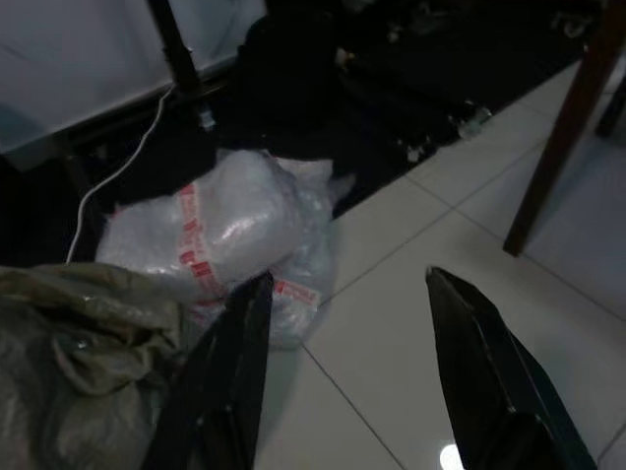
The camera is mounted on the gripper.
**Nearer to camera: pixel (x=564, y=271), or pixel (x=498, y=400)?
Options: pixel (x=498, y=400) | pixel (x=564, y=271)**
pixel (x=498, y=400)

**how far past pixel (x=328, y=210) is pixel (x=436, y=145), depth-wise
Options: 35.6 inches | 16.8 inches | 7.9 inches**
7.9 inches

**i need the depth for pixel (x=152, y=369)
Options: 20.0 inches | 13.4 inches**
20.0 inches

**Say whether pixel (x=565, y=150) is located less than 20 inches from the camera that shot this.
Options: Yes | No**
No

**what is distance of pixel (x=478, y=138) to the camera
Options: 47.7 inches | 22.4 inches | 10.5 inches**
47.7 inches

